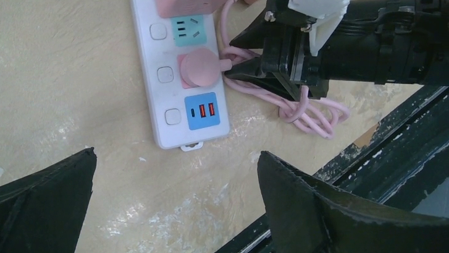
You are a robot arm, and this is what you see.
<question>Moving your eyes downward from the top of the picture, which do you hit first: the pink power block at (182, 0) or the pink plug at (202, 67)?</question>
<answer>the pink power block</answer>
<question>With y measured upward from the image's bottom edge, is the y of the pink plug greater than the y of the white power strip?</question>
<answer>yes</answer>
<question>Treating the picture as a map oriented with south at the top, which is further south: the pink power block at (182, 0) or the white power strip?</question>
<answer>the pink power block</answer>
